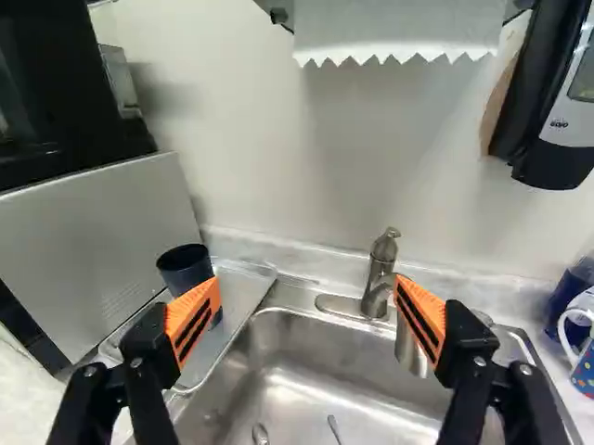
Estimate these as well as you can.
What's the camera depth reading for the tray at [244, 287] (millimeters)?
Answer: 564mm.
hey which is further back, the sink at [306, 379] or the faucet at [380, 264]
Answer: The sink.
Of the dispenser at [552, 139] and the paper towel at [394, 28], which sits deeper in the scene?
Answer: The dispenser.
